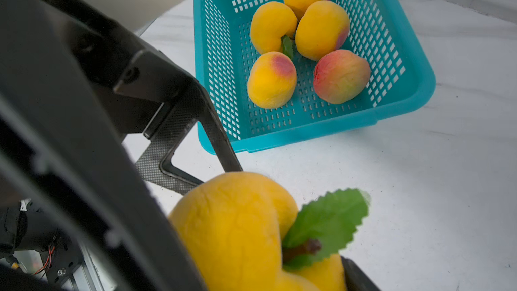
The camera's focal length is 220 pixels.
the bright yellow peach at 273,73 physical width	6.9 cm
width across the pink-orange peach at 343,70	6.8 cm
the pink-orange peach at 343,70 camera depth	29.0 cm
real distance the pink-orange peach at 343,70 to the teal basket at 400,87	6.8 cm
farthest of the teal basket and the bright yellow peach at 273,73	the bright yellow peach
